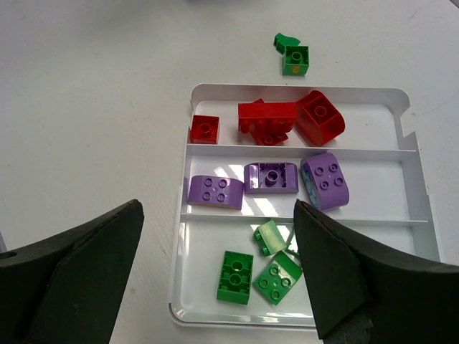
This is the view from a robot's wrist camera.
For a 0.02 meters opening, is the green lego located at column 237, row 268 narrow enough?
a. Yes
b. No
b.
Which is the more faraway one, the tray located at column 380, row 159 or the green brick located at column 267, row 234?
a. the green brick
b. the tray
b.
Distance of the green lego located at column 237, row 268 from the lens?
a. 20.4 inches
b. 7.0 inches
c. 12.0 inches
c.
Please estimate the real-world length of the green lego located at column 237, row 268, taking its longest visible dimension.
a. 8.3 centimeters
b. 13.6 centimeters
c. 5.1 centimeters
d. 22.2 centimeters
c.
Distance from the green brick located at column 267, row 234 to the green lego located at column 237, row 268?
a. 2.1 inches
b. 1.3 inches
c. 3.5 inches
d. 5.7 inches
a.
